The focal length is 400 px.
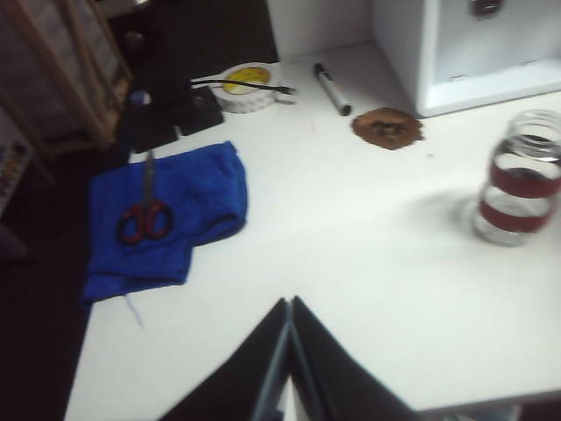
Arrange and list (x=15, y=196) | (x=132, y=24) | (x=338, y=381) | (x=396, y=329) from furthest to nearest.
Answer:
1. (x=132, y=24)
2. (x=15, y=196)
3. (x=396, y=329)
4. (x=338, y=381)

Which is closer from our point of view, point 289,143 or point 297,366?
point 297,366

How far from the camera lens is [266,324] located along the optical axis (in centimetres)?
8.5

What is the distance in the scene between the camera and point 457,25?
50.0 cm

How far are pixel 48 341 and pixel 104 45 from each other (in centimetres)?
146.1

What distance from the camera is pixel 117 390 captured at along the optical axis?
1.269 feet

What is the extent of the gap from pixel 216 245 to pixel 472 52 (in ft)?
1.387

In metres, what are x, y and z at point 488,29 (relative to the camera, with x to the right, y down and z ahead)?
(0.255, -0.233, 0.509)

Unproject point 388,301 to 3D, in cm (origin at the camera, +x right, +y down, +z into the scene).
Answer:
(9.9, 8.8, 39.2)

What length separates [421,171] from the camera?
0.494 m

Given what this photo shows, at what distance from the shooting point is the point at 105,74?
2041mm

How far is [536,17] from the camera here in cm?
49.9

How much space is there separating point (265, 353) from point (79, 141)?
2.184m

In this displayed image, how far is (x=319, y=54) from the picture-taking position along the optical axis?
2.390ft

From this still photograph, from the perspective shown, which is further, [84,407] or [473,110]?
[473,110]

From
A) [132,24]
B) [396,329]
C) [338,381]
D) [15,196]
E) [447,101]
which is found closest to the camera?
[338,381]

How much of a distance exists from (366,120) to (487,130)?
0.523ft

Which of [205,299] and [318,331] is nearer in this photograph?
[318,331]

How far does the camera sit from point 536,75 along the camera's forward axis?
0.543 metres

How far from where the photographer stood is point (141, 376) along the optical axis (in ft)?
1.282

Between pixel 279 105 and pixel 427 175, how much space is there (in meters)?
0.277

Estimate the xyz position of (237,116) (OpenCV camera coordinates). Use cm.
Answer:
(-8.2, -15.7, 64.9)

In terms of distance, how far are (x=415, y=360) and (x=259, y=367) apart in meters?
0.325
